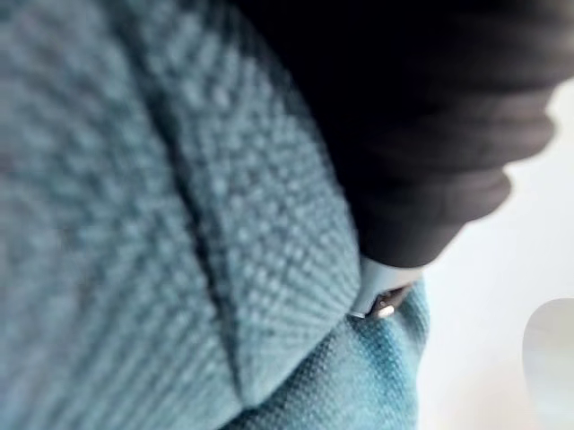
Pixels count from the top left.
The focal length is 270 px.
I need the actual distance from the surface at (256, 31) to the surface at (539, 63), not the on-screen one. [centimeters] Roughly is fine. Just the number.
4

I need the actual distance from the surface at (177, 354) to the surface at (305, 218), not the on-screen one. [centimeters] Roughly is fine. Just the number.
3

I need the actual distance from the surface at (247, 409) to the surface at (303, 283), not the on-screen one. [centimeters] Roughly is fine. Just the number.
4

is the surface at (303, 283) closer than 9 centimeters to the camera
yes

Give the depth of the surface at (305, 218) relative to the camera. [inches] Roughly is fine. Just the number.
2

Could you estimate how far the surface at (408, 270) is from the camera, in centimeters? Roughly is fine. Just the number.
7

